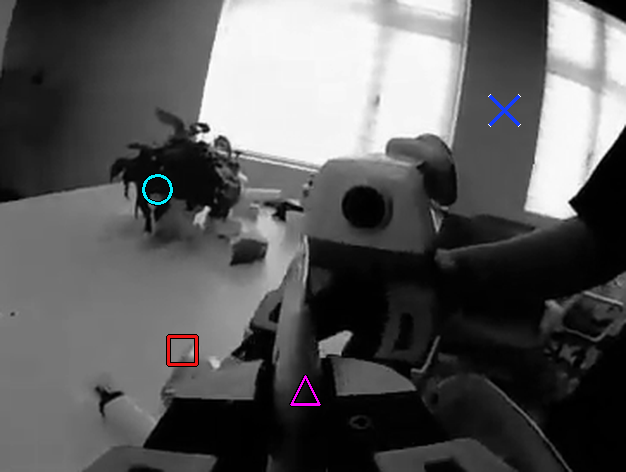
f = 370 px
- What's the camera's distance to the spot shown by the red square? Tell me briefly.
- Looks like 0.55 m.
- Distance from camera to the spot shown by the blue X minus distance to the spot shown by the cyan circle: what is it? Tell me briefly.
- The spot shown by the blue X sits 1.32 m further back.
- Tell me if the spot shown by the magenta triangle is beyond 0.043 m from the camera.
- yes
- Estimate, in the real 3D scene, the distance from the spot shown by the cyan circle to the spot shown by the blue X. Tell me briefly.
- They're about 2.37 m apart.
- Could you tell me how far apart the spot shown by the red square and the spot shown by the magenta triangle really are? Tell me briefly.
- Approximately 0.51 m.
